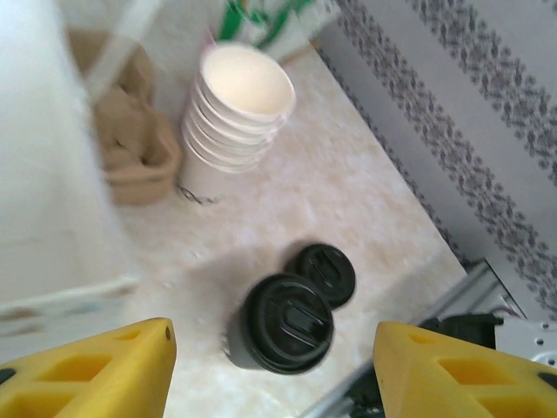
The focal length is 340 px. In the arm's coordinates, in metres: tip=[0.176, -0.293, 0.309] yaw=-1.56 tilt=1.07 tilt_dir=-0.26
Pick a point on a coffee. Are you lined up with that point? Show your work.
Coffee: pixel (283, 324)
Where the gripper would land if lowered straight down: (133, 395)
Offset right in the picture ≈ 0.093 m
Offset up in the picture ≈ 0.050 m
Picture right, in the arm's axes = (cos(yaw), sin(yaw)) = (cos(-1.56), sin(-1.56)) = (0.011, -1.000)
Picture up, in the arm's axes = (-sin(yaw), cos(yaw)) = (1.000, 0.011)
Move = offset right × picture right + offset up × picture up = 0.093 × (0.011, -1.000) + 0.050 × (1.000, 0.011) = (0.051, -0.092) m
New position = tip + move = (0.176, -0.293) + (0.051, -0.092) = (0.227, -0.385) m
Length of the move = √(0.051² + (-0.092)²) = 0.105 m
Lined up (within 0.02 m)? 0.105 ≥ 0.02, so no
